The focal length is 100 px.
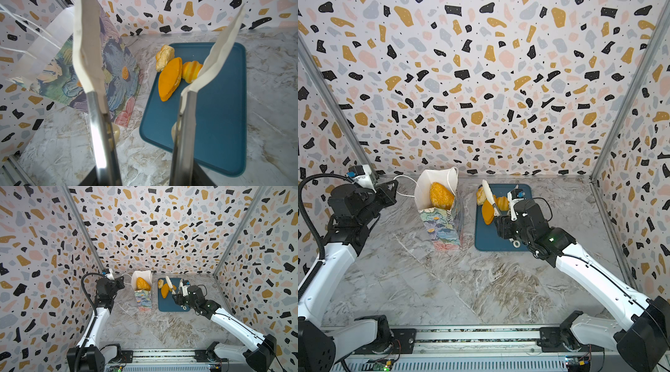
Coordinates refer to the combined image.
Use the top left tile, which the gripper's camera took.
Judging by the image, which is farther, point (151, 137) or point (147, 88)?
point (147, 88)

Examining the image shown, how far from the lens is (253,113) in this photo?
0.888ft

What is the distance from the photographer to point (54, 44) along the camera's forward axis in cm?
25.5

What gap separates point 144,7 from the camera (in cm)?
46.3

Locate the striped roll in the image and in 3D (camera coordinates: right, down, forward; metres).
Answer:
(190, 71), at (0.136, -0.059, 0.320)

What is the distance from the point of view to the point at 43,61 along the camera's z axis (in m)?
0.240

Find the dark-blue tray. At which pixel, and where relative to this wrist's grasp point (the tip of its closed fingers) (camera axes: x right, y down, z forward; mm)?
(217, 128), offset (189, 41, 182)

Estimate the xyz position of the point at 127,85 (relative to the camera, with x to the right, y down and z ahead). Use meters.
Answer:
(-0.062, -0.021, 0.330)

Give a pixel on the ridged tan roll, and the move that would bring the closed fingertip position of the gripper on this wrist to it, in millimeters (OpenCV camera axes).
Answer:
(164, 58), offset (59, -155, 247)

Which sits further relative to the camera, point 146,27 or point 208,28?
point 146,27

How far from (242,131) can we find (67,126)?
24.14 inches

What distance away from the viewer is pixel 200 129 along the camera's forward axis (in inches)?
11.33

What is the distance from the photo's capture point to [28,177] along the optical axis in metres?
0.408

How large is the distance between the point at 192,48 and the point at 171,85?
0.195 meters

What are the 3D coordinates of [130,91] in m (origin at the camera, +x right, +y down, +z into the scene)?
(-0.055, -0.002, 0.357)

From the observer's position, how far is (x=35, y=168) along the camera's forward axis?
41.5cm

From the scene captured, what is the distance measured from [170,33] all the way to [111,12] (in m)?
0.316

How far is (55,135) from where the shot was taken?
453mm

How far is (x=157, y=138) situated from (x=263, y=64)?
1.242 ft

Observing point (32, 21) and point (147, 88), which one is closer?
point (147, 88)
